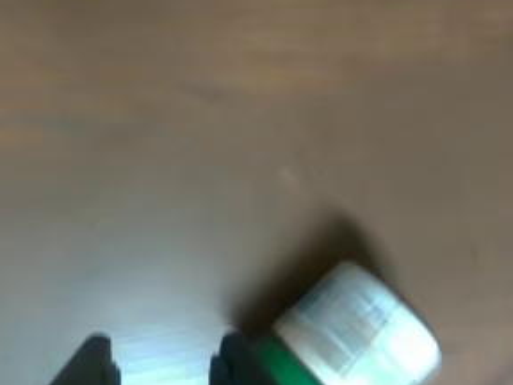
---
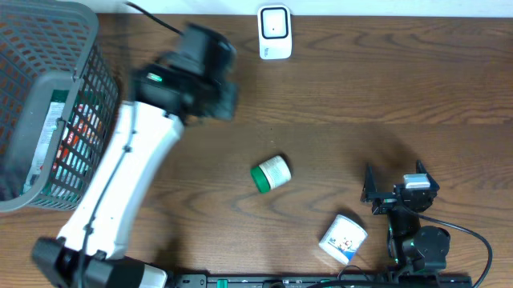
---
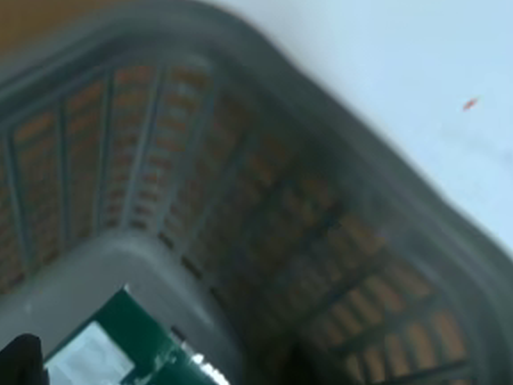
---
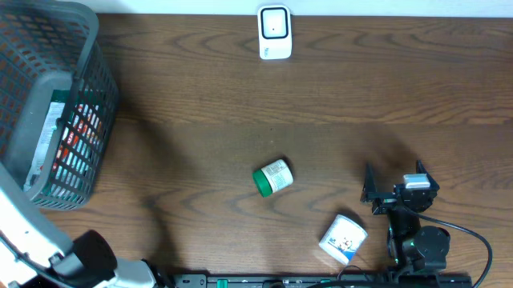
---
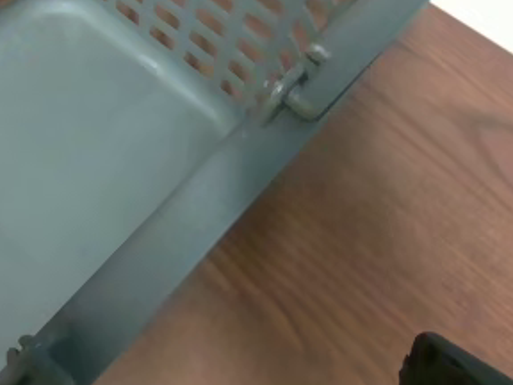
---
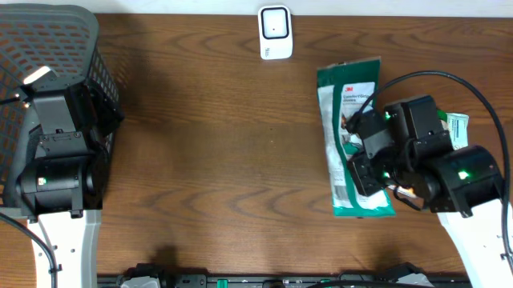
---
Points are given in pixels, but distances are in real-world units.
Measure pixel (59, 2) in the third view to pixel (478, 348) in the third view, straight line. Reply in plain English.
Looks like 45.8 centimetres.

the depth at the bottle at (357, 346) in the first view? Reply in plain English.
The depth is 30.1 centimetres.

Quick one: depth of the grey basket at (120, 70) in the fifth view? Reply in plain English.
I'd estimate 44.5 centimetres.

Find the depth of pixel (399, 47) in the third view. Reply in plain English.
Looks like 52.9 centimetres.

